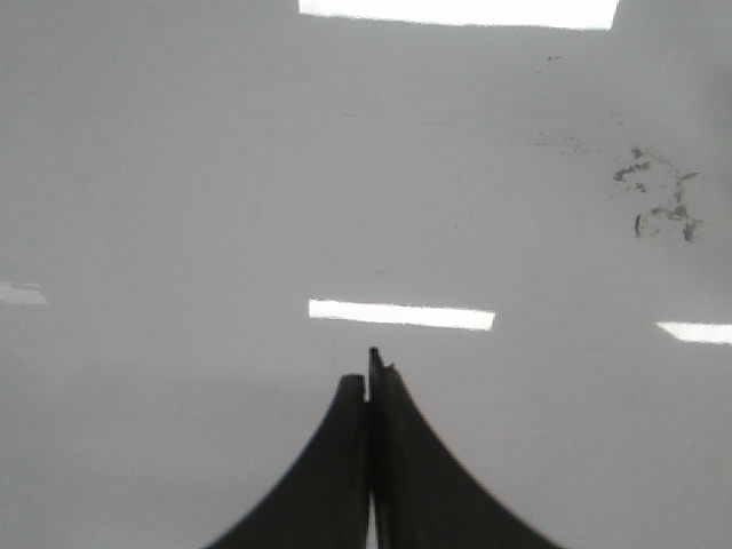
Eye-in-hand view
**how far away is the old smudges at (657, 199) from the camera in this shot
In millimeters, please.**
347 millimeters

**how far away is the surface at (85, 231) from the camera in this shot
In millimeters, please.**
339 millimeters

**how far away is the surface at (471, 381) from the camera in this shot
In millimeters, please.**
328 millimeters

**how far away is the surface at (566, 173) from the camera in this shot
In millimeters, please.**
349 millimeters

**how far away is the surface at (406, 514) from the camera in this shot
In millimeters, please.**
69 millimeters

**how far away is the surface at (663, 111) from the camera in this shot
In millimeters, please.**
357 millimeters

